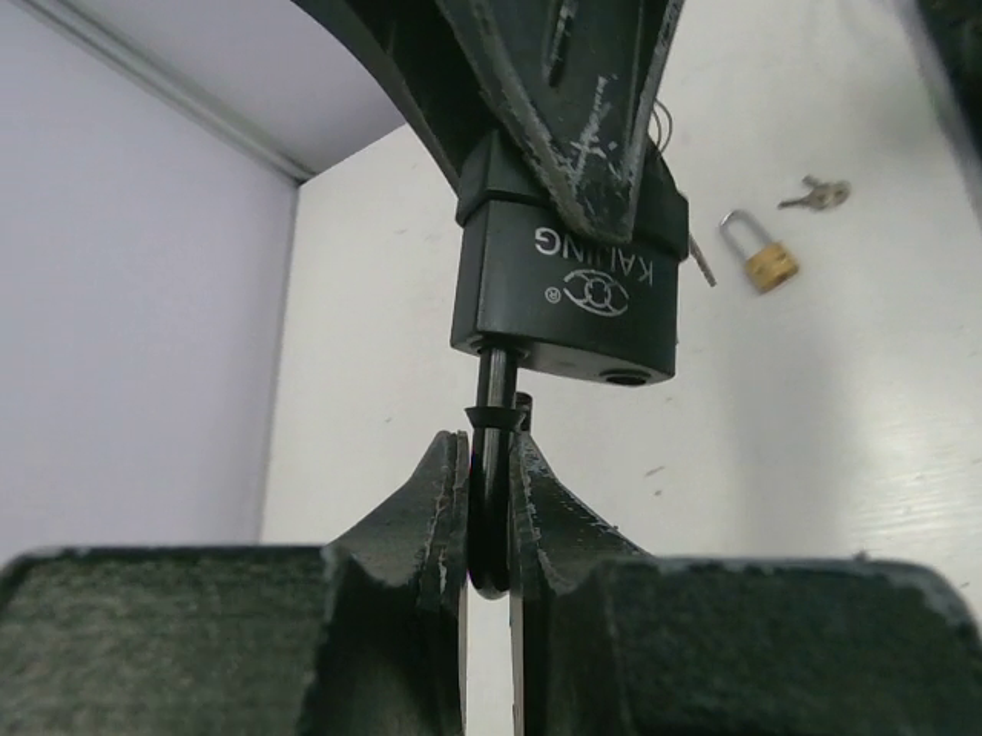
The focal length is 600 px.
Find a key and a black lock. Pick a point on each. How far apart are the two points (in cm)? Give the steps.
Key: at (826, 195), depth ≈ 43.5 cm
Black lock: at (585, 310), depth ≈ 13.0 cm
Gap in the image plane ≈ 25.3 cm
Depth gap = 43.5 − 13.0 = 30.5 cm
Distance = √(gap in the image plane² + depth gap²) = √(25.3² + 30.5²) = 39.6 cm
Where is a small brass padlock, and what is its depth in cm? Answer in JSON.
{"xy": [769, 267], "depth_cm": 43.7}
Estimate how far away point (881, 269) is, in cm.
40.3
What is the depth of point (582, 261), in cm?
13.1
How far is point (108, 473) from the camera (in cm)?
59.5
